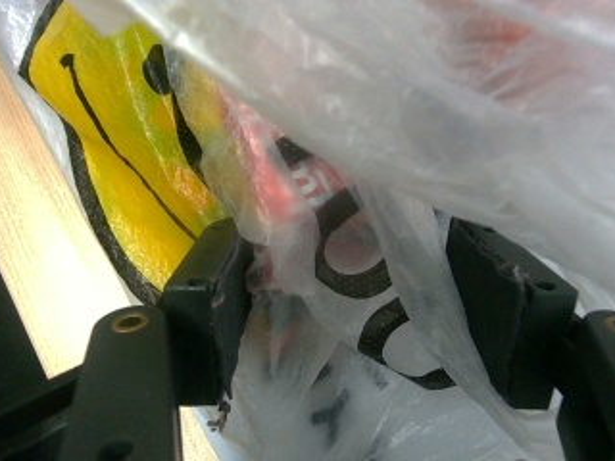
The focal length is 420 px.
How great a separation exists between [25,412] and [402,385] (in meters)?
0.082

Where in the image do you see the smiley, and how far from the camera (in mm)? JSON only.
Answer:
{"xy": [120, 162], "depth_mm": 97}

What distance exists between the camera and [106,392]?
0.053 metres

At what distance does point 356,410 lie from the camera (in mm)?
104

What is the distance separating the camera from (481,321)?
0.280 ft

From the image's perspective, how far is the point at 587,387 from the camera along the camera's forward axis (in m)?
0.061

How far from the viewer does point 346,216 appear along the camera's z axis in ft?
0.313

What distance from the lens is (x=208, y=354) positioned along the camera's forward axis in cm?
7.2

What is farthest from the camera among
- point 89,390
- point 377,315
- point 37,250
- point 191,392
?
point 37,250

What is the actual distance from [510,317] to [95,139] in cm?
9.6

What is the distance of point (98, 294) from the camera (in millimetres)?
147

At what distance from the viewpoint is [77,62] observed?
91 millimetres

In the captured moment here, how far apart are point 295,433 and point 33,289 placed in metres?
0.109

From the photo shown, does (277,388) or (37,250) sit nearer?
(277,388)

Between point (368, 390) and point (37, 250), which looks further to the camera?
point (37, 250)

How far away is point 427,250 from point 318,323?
0.100ft

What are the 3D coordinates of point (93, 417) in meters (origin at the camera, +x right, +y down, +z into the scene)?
(-0.025, 0.022, 0.049)

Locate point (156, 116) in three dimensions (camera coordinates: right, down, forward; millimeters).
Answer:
(-34, -26, 94)
